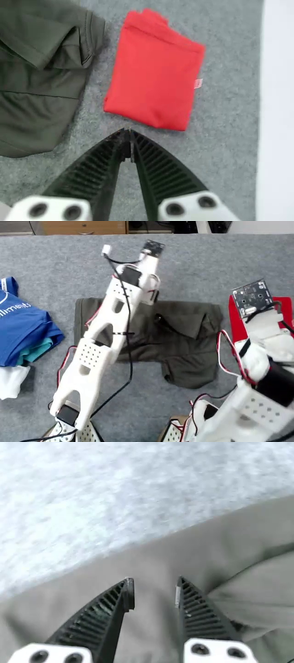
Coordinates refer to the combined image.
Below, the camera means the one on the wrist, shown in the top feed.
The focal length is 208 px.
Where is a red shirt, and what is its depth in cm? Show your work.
Pixel: (156, 88)
Endpoints: (143, 122), (168, 23)
Apparent size = sqrt((168 - 143)**2 + (122 - 23)**2) = 102 px
True size ~ 17.6 cm
Distance = focal length * true size / apparent size = 208 * 17.6 / 102 = 35.9 cm
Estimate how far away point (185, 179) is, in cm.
9.1
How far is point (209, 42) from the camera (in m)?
0.44
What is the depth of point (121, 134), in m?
0.13
